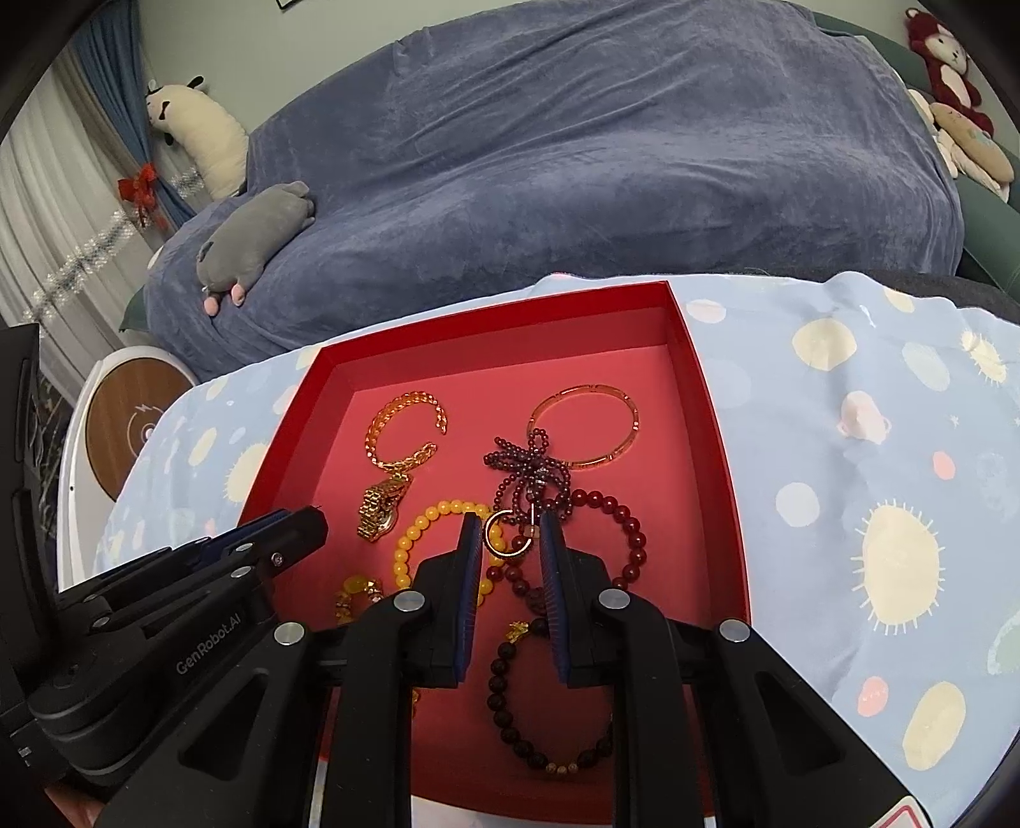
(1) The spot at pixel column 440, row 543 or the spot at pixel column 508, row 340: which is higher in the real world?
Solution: The spot at pixel column 508, row 340
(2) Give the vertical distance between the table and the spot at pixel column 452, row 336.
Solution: 34 mm
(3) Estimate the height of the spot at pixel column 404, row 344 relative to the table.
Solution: 36 mm
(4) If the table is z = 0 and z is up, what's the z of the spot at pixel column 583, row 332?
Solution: 21 mm
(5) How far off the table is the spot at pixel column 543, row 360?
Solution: 0 mm
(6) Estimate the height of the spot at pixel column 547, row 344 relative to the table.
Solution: 16 mm
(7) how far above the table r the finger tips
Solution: 53 mm
